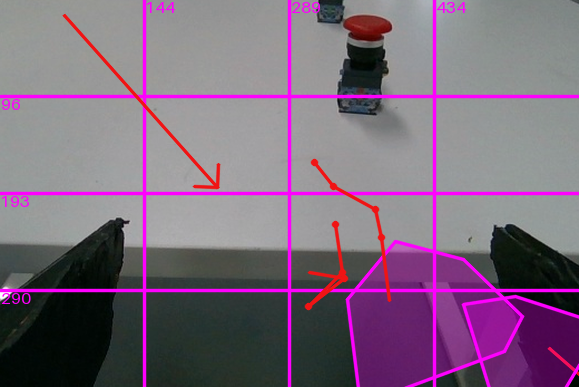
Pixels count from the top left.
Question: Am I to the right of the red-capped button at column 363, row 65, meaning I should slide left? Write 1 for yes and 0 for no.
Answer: 0

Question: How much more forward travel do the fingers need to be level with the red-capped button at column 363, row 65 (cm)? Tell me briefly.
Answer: Approximately 25.4 centimeters.

